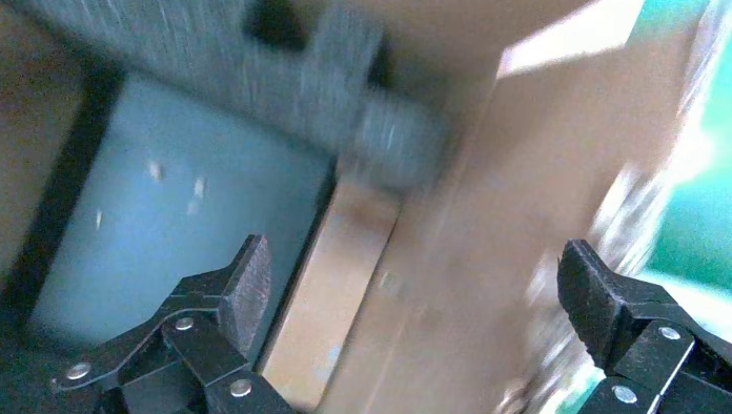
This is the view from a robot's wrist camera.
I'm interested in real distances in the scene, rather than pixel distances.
[INFO] distance the spot at column 155, row 252 to the spot at column 11, row 255: 91 mm
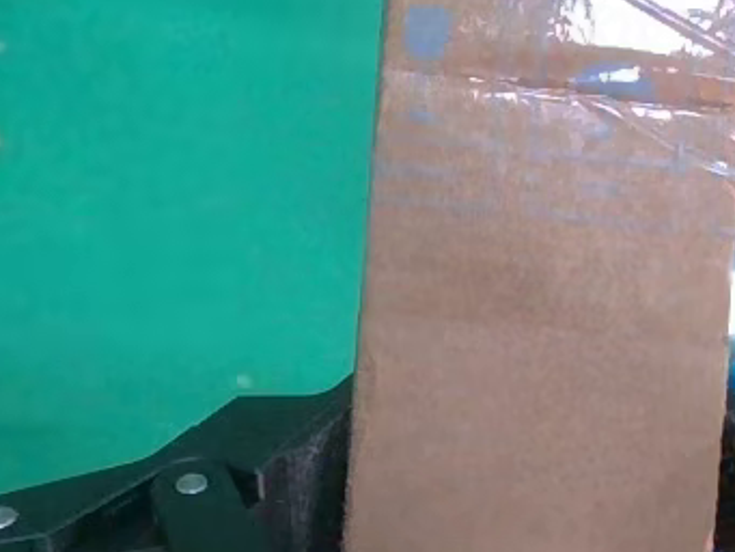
[INFO] distance the spot at column 264, row 229 to the spot at column 345, row 70: 122 mm
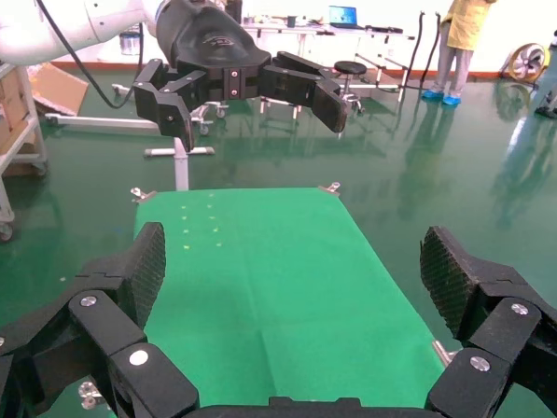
[INFO] distance the spot at column 314, row 160 to the spot at column 372, row 176: 448 mm
